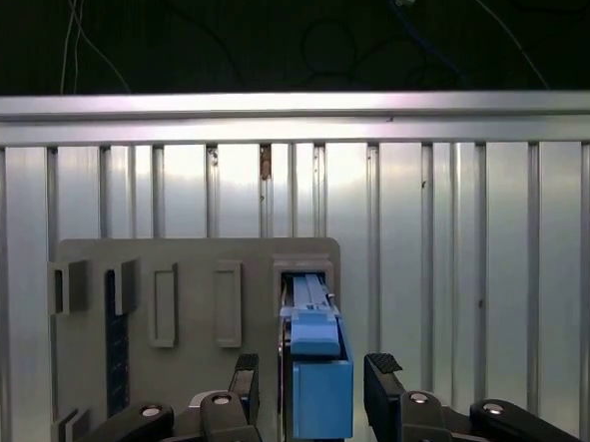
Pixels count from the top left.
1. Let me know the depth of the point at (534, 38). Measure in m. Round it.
The camera is 1.13 metres from the point at (534, 38).
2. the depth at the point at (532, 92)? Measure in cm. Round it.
Its depth is about 29 centimetres.
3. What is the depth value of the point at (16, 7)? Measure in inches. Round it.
The depth is 44 inches.
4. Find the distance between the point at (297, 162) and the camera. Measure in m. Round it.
Roughly 0.29 metres.
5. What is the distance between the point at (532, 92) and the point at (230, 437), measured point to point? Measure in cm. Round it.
31 centimetres
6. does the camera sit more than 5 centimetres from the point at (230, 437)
Yes
